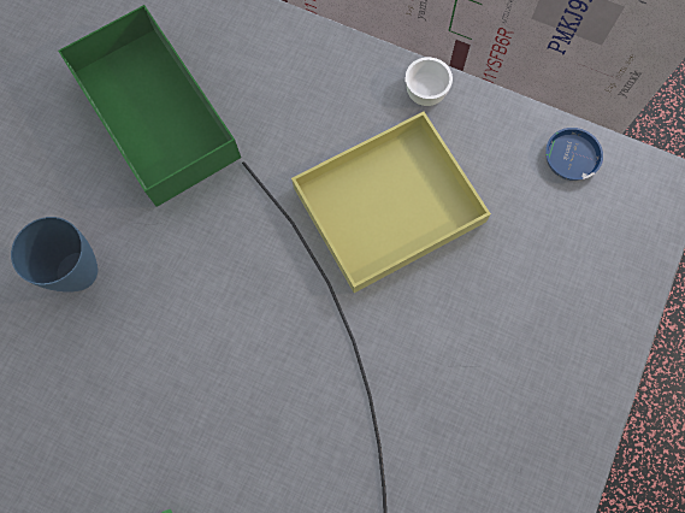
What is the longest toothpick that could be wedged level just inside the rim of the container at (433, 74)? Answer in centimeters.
4.0 centimeters.
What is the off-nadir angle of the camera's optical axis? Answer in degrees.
17 deg.
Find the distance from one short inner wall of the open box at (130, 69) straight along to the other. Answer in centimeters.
16.9 centimeters.
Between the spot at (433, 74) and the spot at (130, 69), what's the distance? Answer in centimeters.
30.4 centimeters.
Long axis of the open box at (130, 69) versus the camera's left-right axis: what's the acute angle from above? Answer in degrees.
57 deg.
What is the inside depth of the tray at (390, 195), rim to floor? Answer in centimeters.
1.9 centimeters.
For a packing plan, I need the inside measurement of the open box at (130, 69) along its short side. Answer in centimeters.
9.0 centimeters.
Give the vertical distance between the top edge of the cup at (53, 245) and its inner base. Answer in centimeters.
6.3 centimeters.
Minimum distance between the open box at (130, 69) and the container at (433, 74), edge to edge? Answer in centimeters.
17.3 centimeters.
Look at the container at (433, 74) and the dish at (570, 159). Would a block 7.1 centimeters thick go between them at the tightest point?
Yes.
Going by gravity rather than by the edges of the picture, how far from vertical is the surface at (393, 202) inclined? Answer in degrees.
90 deg.
